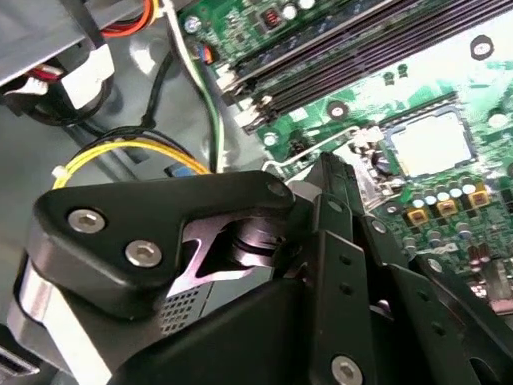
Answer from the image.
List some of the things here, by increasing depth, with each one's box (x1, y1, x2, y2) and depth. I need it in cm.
1. white cable connector: [4, 77, 49, 96]; 16.6 cm
2. white cable connector: [51, 165, 71, 180]; 17.9 cm
3. yellow cable: [52, 140, 210, 189]; 18.1 cm

